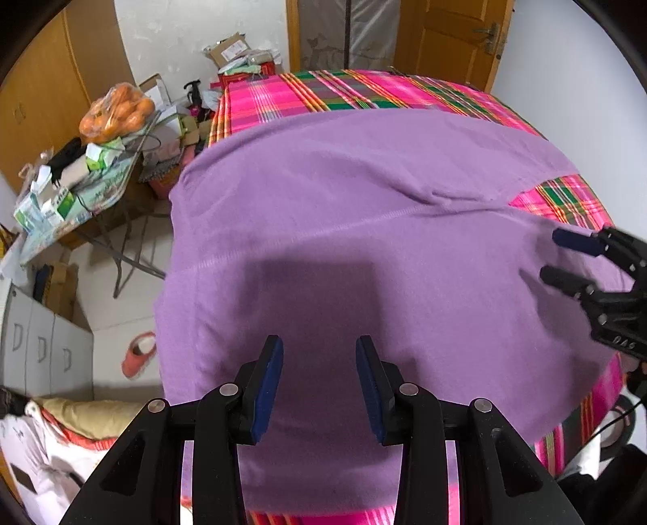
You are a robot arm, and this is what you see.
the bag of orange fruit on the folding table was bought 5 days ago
Along the viewing direction, how far away is the pink plaid sheet near (323, 93)?
Answer:
Looks like 34.1 centimetres.
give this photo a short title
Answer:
grippers over purple fabric
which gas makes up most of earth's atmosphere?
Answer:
nitrogen
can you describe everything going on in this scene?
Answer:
a piece of purple fabric is spread over a bright pink plaid cloth, with black gripper jaws reaching in from the bottom and another black gripper at the right. behind it on the left there's a cluttered folding table with a bag of orange fruit, some drawers and a slipper on the tiled floor. a wooden door stands open at the back of the room.
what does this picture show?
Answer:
it shows black robot-style grippers over a purple cloth laid out on a pink plaid cover in a cluttered room.
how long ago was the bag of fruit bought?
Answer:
5 days ago
